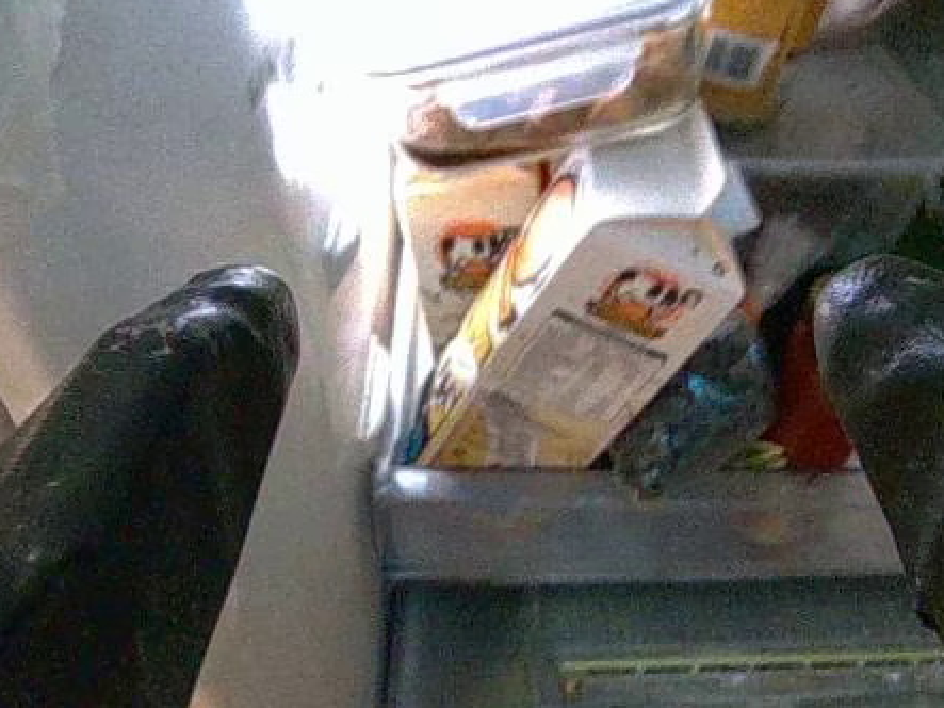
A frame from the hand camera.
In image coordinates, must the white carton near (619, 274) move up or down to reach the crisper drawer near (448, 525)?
Down
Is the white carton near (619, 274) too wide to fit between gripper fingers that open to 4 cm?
Yes
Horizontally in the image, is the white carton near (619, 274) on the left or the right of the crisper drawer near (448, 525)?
Right
